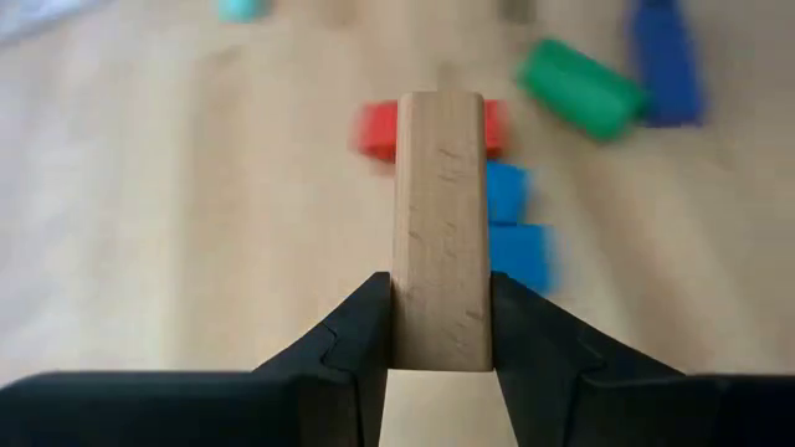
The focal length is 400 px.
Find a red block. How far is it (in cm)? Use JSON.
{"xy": [377, 142], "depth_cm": 21.9}
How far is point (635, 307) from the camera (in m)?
0.175
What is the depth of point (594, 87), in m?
0.196
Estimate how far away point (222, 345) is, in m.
0.219
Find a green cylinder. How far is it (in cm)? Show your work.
Pixel: (598, 99)
Edges: (529, 55), (629, 120)
Span in the image = sqrt((629 - 529)^2 + (120 - 55)^2) = 119 px
Actual span ≈ 6.2 cm
Distance = focal length * actual span / span in the image = 400 * 6.2 / 119 = 20.8 cm
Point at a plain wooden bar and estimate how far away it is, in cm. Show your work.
Pixel: (440, 267)
Edges: (442, 92), (442, 369)
Span in the image = 369 - 92 = 277 px
Actual span ≈ 7.1 cm
Distance = focal length * actual span / span in the image = 400 * 7.1 / 277 = 10.3 cm
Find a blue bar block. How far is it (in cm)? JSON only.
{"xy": [658, 29], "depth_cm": 20.8}
